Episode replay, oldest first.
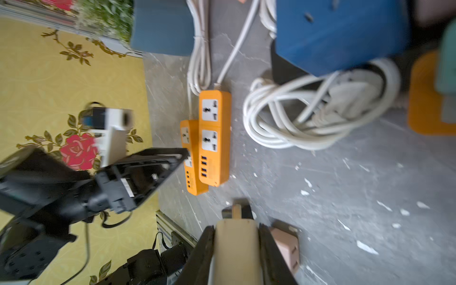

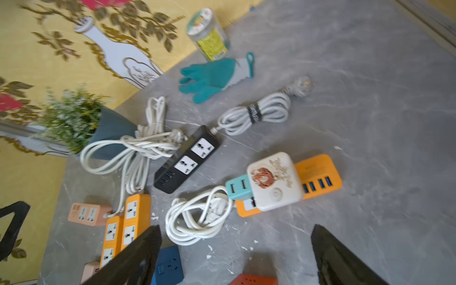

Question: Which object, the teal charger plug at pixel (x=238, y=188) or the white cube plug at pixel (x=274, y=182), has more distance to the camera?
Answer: teal charger plug

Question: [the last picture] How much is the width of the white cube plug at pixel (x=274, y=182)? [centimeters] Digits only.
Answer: 6.1

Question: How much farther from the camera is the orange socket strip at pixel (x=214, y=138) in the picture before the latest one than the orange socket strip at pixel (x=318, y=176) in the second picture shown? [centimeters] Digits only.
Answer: 5.6

